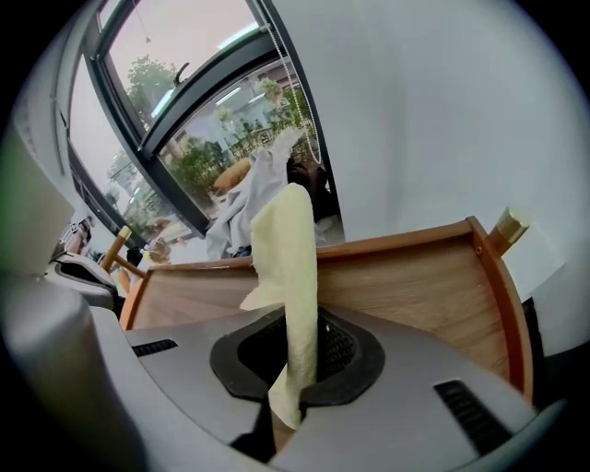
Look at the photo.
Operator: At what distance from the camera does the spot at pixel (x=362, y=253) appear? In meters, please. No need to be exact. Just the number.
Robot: 0.11
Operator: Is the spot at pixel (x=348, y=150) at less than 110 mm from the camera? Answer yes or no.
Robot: no
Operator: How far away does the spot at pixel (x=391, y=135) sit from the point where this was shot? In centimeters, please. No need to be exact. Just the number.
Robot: 17
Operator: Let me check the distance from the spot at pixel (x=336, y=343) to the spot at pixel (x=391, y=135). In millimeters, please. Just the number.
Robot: 269
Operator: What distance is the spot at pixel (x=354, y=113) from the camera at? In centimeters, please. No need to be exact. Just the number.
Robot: 15
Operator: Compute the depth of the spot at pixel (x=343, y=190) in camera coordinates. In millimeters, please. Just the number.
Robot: 247
